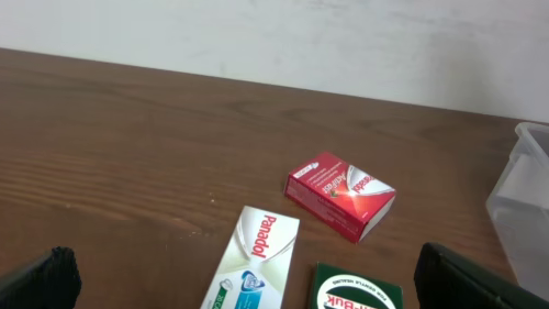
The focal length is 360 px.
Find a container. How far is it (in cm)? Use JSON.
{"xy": [537, 207], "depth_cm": 29.9}
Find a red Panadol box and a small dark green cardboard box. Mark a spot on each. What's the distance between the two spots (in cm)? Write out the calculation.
Red Panadol box: at (347, 197), depth ~ 33.6 cm
Small dark green cardboard box: at (357, 307), depth ~ 24.5 cm
Gap across the image ~ 6.4 cm
Depth gap = 33.6 - 24.5 = 9.1 cm
Straight-line distance = sqrt(gap across the image**2 + depth gap**2) = sqrt(6.4**2 + 9.1**2) = 11.1 cm
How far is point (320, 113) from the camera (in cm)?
54.1
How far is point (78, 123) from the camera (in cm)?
44.7
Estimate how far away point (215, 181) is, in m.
0.382
